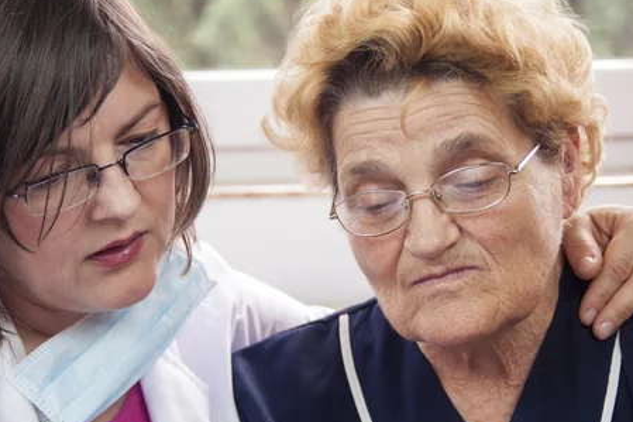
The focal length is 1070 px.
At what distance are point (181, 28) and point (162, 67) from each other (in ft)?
3.39

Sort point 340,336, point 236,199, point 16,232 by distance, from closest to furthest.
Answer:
point 16,232 → point 340,336 → point 236,199

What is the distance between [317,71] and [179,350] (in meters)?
0.55

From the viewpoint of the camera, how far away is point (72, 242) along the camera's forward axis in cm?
149

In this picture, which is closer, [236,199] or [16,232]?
[16,232]

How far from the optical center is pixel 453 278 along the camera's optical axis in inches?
62.2

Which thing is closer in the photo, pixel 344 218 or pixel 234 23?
pixel 344 218

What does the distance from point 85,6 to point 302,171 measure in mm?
521

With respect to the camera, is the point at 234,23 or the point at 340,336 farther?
the point at 234,23

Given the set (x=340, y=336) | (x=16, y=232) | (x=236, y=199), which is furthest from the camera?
(x=236, y=199)

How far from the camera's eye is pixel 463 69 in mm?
1594

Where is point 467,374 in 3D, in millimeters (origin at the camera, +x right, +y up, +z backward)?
(240, -261, -1717)

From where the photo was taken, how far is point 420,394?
171cm

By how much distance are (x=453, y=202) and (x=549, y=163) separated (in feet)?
0.60

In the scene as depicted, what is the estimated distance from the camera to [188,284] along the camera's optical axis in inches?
70.8

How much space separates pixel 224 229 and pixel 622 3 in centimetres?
112

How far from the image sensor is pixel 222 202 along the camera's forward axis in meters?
2.36

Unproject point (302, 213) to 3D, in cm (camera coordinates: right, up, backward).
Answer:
(-3, -1, -236)

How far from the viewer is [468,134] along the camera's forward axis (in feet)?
5.13

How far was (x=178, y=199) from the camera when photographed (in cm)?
179

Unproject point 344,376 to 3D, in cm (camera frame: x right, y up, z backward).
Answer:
(5, -27, -177)

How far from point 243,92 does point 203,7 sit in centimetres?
25

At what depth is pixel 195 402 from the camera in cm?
173
